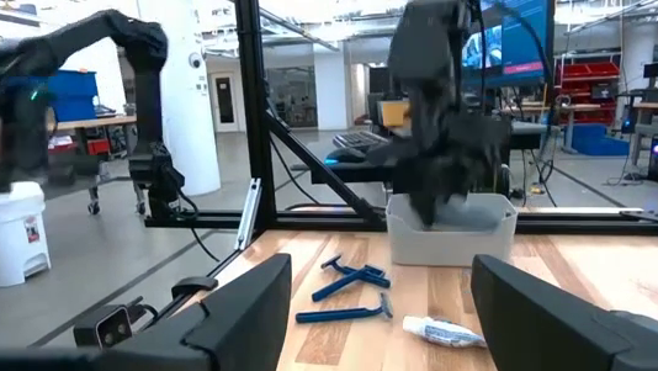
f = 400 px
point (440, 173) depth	18.5 inches.
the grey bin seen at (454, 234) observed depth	22.1 inches.
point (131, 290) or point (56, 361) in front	Point (56, 361).
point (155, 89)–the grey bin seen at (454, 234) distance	25.8 inches.
